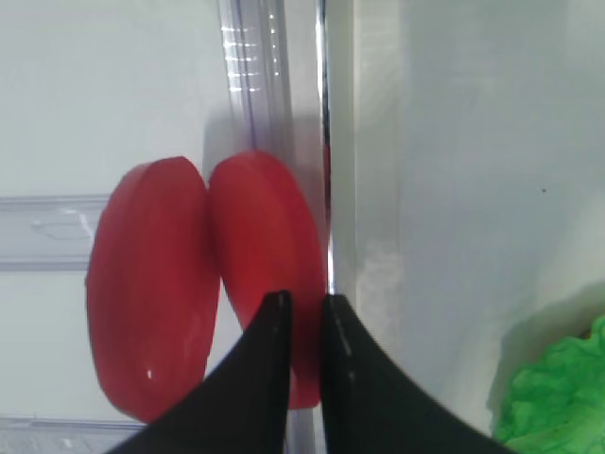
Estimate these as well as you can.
From where the picture was taken, the surface at x=469, y=85 is about 15.8 centimeters away.
Measured from the camera, the surface at x=300, y=126 is 17.0 centimeters away.
The camera is separated from the surface at x=423, y=407 by 7.0 centimeters.
Relative to the camera, the surface at x=169, y=374 sits at a depth of 12.9 centimeters.
The z-distance from the camera to the surface at x=271, y=235 is 12.0 centimeters.
In this photo, of the surface at x=314, y=51 and the surface at x=411, y=423, the one closer to the camera is the surface at x=411, y=423.
